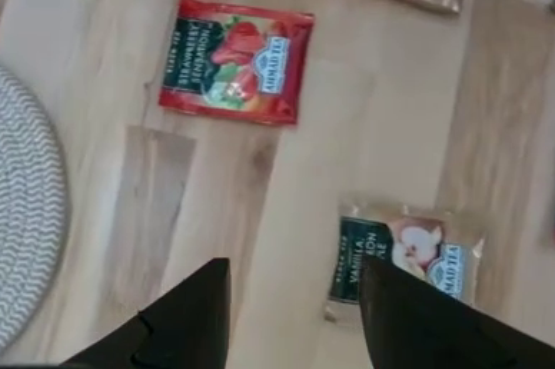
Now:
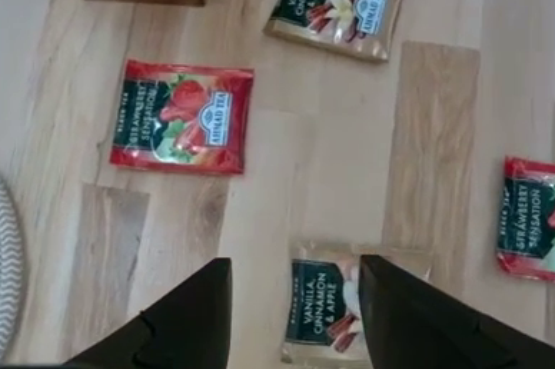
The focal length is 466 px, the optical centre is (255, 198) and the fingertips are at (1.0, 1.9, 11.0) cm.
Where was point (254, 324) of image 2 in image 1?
[297, 280]
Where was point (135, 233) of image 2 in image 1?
[180, 179]
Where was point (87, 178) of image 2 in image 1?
[134, 118]
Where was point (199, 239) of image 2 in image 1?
[246, 190]
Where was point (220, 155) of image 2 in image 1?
[273, 103]
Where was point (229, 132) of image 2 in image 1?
[284, 79]
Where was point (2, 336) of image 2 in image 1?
[43, 273]
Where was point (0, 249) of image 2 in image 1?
[43, 186]
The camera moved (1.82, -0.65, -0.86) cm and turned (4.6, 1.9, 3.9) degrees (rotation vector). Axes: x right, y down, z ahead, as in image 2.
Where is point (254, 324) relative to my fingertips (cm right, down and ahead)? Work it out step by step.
In image 1: (297, 280)
Lens distortion: small
With the camera's turn undone = (297, 280) rotated by (-4.6, -1.9, -3.9) degrees = (289, 316)
Parallax in x = 289 − 254 = 35 px
Pixels from centre = 289 − 255 = 34 px
Depth = (focal length × move right − pixels from centre × move ahead) / parallax = (466 × 1.82 − 34 × (-0.86)) / 35 = (848.12 − (-29.24)) / 35 = 877.36 / 35 = 25.1 cm
Right of the camera = (x − centre x) × depth / focal length = (254 − 255) × 25.1 / 466 = -0.1 cm
Down from the camera = (y − centre y) × depth / focal length = (324 − 198) × 25.1 / 466 = 6.8 cm
Offset = (right, down, depth) − fingertips = (-0.1, 6.8, 25.1) − (1.0, 1.9, 11.0) = (-1.1, 4.9, 14.1) cm
Is that point where the fingertips would close? no
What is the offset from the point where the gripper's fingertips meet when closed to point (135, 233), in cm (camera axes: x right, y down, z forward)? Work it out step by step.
In image 1: (180, 179)
Lens distortion: small
With the camera's turn undone = (180, 179) rotated by (-4.6, -1.9, -3.9) degrees = (164, 222)
Parallax in x = 164 − 135 = 29 px
Pixels from centre = 164 − 255 = -91 px
Depth = (focal length × move right − pixels from centre × move ahead) / parallax = (466 × 1.82 − (-91) × (-0.86)) / 29 = (848.12 − 78.26) / 29 = 769.86 / 29 = 26.5 cm
Right of the camera = (x − centre x) × depth / focal length = (135 − 255) × 26.5 / 466 = -6.8 cm
Down from the camera = (y − centre y) × depth / focal length = (233 − 198) × 26.5 / 466 = 2.0 cm
Offset = (right, down, depth) − fingertips = (-6.8, 2.0, 26.5) − (1.0, 1.9, 11.0) = (-7.8, 0.1, 15.5) cm
Is that point where the fingertips would close? no
